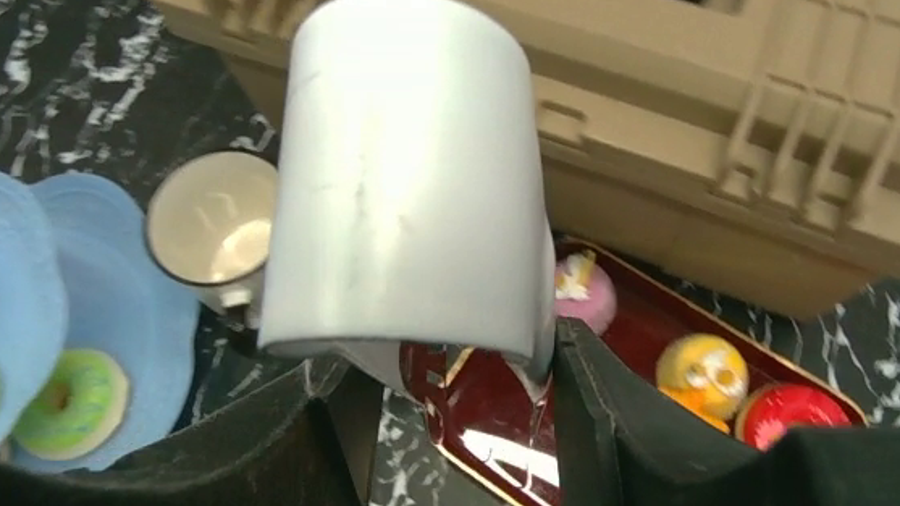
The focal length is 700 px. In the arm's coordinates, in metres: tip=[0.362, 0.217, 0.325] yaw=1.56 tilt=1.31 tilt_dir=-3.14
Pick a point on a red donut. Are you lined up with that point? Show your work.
Red donut: pixel (786, 406)
Where the gripper would land if lowered straight down: (466, 330)
Gap right in the image ≈ 0.166 m
Gap up in the image ≈ 0.044 m, ignoring height (the point only appears below the landing spot because of the viewpoint)
Image right, in the arm's axes = (cos(yaw), sin(yaw)) = (cos(1.56), sin(1.56)) = (0.011, 1.000)
Image up, in the arm's axes = (-sin(yaw), cos(yaw)) = (-1.000, 0.011)
Move = gap right · image right + gap up · image up = 0.166 · (0.011, 1.000) + 0.044 · (-1.000, 0.011) = (-0.042, 0.166) m
New position = tip + move = (0.362, 0.217) + (-0.042, 0.166) = (0.320, 0.383) m
Length of the move = √((-0.042)² + 0.166²) = 0.171 m
Lined up (within 0.02 m)? 0.171 ≥ 0.02, so no
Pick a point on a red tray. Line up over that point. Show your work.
Red tray: pixel (475, 401)
Where the gripper would land if lowered straight down: (466, 330)
Gap right in the image ≈ -0.022 m
Gap up in the image ≈ 0.056 m, ignoring height (the point only appears below the landing spot because of the viewpoint)
Image right, in the arm's axes = (cos(yaw), sin(yaw)) = (cos(1.56), sin(1.56)) = (0.011, 1.000)
Image up, in the arm's axes = (-sin(yaw), cos(yaw)) = (-1.000, 0.011)
Move = gap right · image right + gap up · image up = -0.022 · (0.011, 1.000) + 0.056 · (-1.000, 0.011) = (-0.056, -0.021) m
New position = tip + move = (0.362, 0.217) + (-0.056, -0.021) = (0.306, 0.196) m
Length of the move = √((-0.056)² + (-0.021)²) = 0.060 m
Lined up already (within 0.02 m)? 0.060 ≥ 0.02, so no
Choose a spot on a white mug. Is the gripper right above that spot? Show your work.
White mug: pixel (209, 212)
Where the gripper would land if lowered straight down: (466, 330)
Gap right in the image ≈ -0.172 m
Gap up in the image ≈ 0.146 m
Image right, in the arm's axes = (cos(yaw), sin(yaw)) = (cos(1.56), sin(1.56)) = (0.011, 1.000)
Image up, in the arm's axes = (-sin(yaw), cos(yaw)) = (-1.000, 0.011)
Move = gap right · image right + gap up · image up = -0.172 · (0.011, 1.000) + 0.146 · (-1.000, 0.011) = (-0.148, -0.170) m
New position = tip + move = (0.362, 0.217) + (-0.148, -0.170) = (0.214, 0.047) m
Length of the move = √((-0.148)² + (-0.170)²) = 0.225 m
Lined up (within 0.02 m)? 0.225 ≥ 0.02, so no
